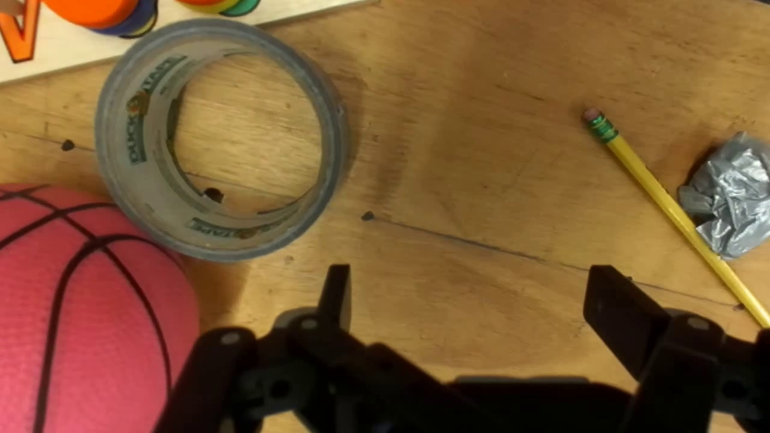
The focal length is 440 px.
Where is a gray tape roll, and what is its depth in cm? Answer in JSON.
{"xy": [123, 138], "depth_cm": 16.8}
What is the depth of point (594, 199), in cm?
22.4
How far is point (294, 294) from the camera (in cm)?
23.4
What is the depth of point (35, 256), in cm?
14.2
